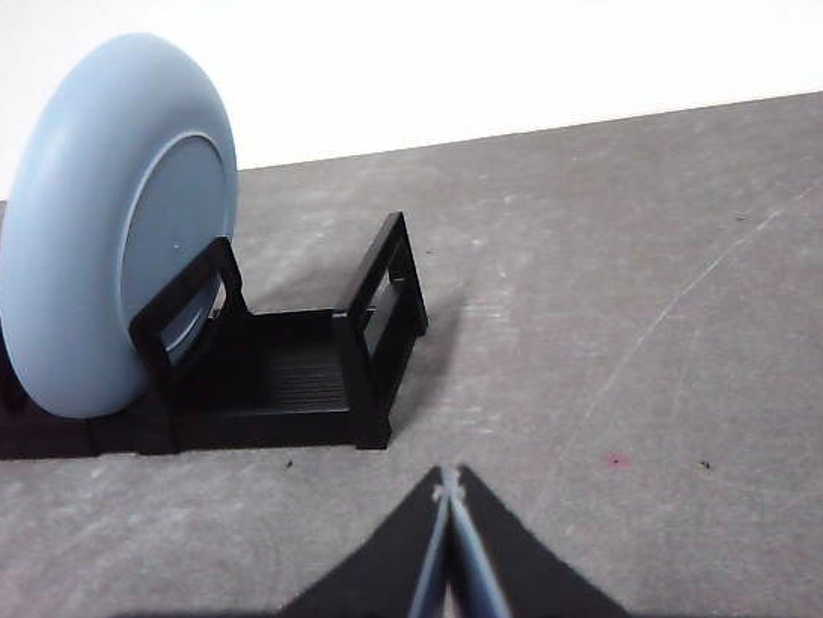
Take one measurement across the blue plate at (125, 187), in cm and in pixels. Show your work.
True size ~ 17.2 cm
Edges: (21, 381), (196, 67)
Size in pixels = sqrt((196 - 21)**2 + (381 - 67)**2) = 359 px
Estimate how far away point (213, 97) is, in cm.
36.0
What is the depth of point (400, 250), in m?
0.394
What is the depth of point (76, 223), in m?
0.277
